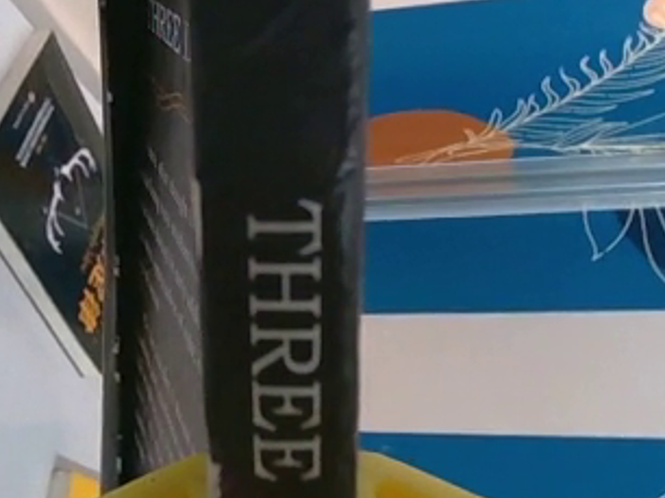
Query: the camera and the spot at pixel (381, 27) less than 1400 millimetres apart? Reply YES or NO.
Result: YES
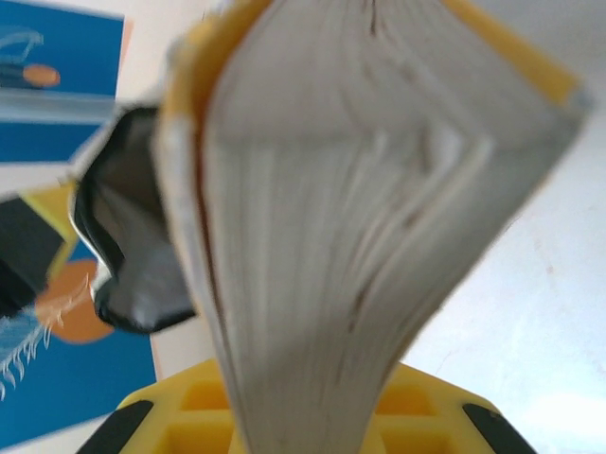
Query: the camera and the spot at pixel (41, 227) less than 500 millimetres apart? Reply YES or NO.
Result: YES
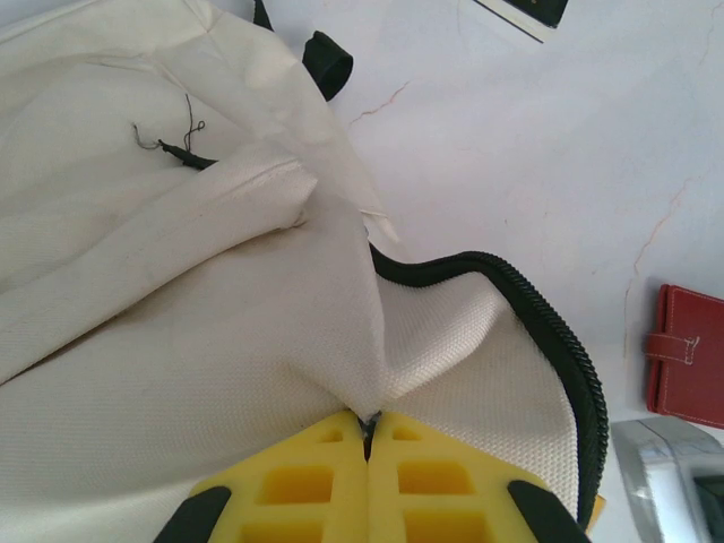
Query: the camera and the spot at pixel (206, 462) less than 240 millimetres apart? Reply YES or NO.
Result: YES
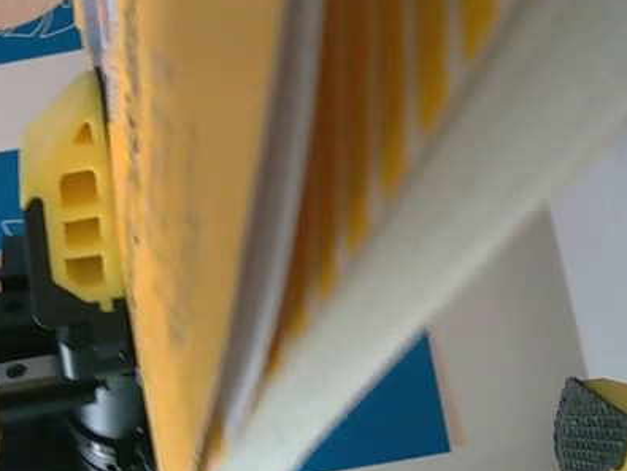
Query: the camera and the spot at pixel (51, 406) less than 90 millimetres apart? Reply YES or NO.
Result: NO
